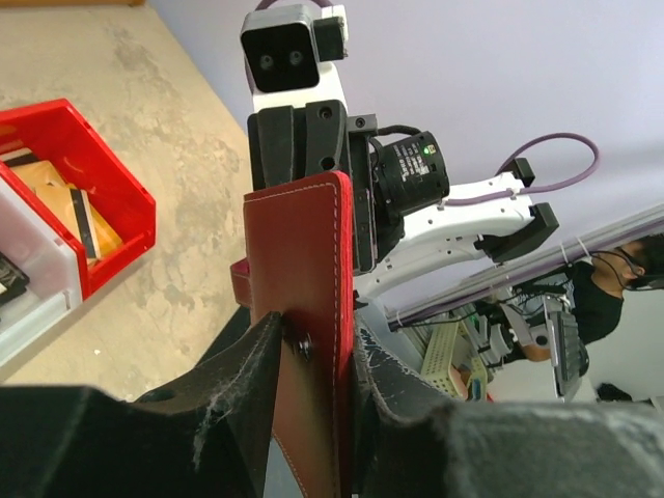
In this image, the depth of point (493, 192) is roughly 45 cm.
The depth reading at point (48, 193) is 43 cm.
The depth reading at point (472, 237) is 52 cm.
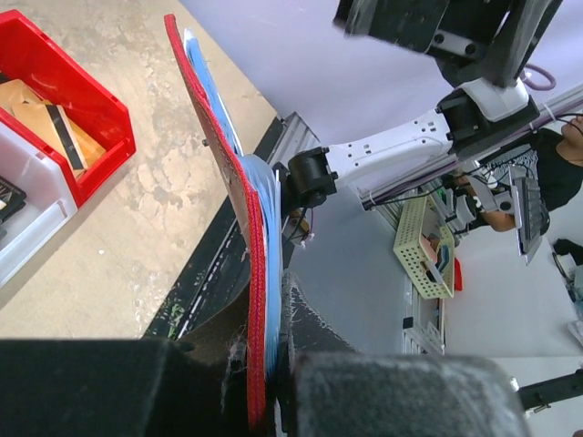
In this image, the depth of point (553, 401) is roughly 85 cm.
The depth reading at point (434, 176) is 85 cm.
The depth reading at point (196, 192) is 56 cm.
